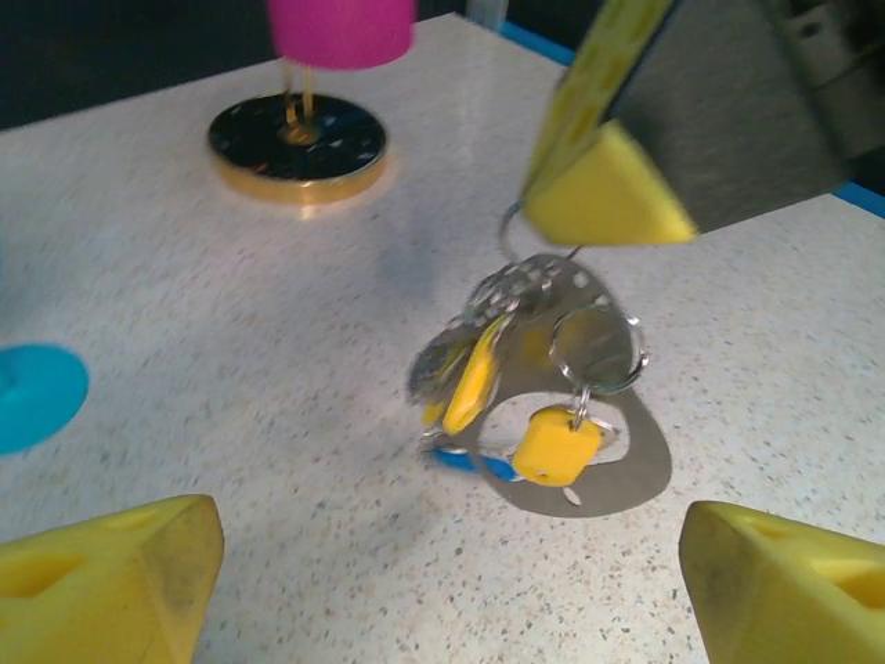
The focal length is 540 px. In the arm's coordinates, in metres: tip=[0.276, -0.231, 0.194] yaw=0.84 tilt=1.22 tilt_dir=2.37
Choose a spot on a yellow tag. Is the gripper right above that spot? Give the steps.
Yellow tag: pixel (557, 444)
Spot straight below the gripper: below the image
Gap right in the image ~ 0.042 m
Gap up in the image ~ 0.055 m
Image right, in the arm's axes = (cos(yaw), sin(yaw)) = (cos(0.84), sin(0.84)) = (0.667, 0.745)
Image up, in the arm's axes = (-sin(yaw), cos(yaw)) = (-0.745, 0.667)
Move = gap right * image right + gap up * image up = 0.042 * (0.667, 0.745) + 0.055 * (-0.745, 0.667) = (-0.013, 0.068) m
New position = tip + move = (0.276, -0.231) + (-0.013, 0.068) = (0.263, -0.163) m
Distance to move = sqrt((-0.013)**2 + 0.068**2) = 0.069 m
Lined up (within 0.02 m)? 0.069 >= 0.02, so no
